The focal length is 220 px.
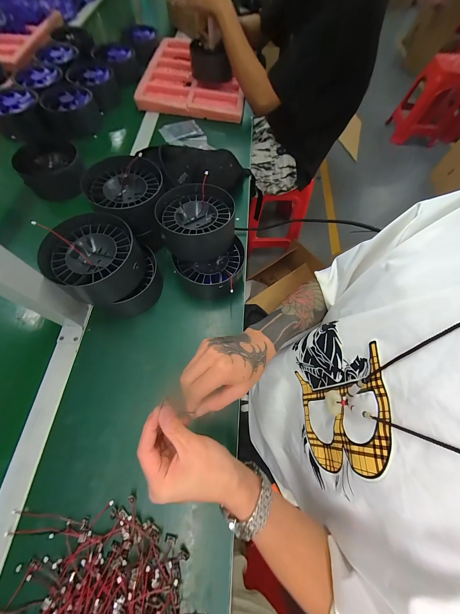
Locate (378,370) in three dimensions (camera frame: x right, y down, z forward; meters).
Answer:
(0.145, 0.062, 0.218)

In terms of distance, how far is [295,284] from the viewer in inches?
45.52

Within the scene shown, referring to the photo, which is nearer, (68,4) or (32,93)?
(32,93)

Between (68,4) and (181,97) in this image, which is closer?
(181,97)

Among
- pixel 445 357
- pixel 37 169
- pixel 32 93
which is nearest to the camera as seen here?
pixel 445 357

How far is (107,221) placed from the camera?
38.0 cm

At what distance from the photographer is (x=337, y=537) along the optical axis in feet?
0.875

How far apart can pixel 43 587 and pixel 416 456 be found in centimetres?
46.6

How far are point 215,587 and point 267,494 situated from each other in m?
0.177

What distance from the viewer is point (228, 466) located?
0.231m

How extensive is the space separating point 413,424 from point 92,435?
0.409 meters

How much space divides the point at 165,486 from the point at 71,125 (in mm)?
917

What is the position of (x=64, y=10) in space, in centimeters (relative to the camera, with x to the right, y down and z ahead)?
(-82.3, -147.6, 111.0)

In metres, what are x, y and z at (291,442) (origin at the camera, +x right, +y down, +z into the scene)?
(0.104, 0.228, 0.377)

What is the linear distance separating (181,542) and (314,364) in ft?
1.006

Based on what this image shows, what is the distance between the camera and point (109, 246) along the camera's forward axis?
0.383m

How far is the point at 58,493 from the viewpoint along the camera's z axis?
12.49 inches

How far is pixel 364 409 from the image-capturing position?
22.4 centimetres

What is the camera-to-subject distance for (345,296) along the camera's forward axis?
12.93 inches

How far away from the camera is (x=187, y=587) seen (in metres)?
0.294

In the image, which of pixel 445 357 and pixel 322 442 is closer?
pixel 445 357

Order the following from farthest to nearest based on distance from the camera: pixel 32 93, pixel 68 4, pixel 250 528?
pixel 68 4 > pixel 32 93 > pixel 250 528

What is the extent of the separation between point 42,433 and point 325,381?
0.445 metres
